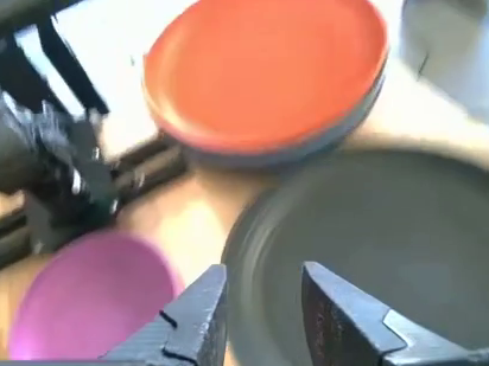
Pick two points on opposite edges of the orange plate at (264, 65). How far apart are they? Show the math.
Real size ≈ 17.7 cm
Opposite edges: (145, 76), (376, 76)
Size in pixels = 376 - 145 = 231 px
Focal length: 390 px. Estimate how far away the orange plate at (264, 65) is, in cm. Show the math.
Depth = focal length × real size / size in pixels = 390 × 17.7 / 231 = 29.9 cm
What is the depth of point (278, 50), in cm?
31.6
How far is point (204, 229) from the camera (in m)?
0.466
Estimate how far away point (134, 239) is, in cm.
45.2
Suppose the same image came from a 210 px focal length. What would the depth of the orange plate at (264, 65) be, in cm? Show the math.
Depth = focal length × real size / size in pixels = 210 × 17.7 / 231 = 16.1 cm
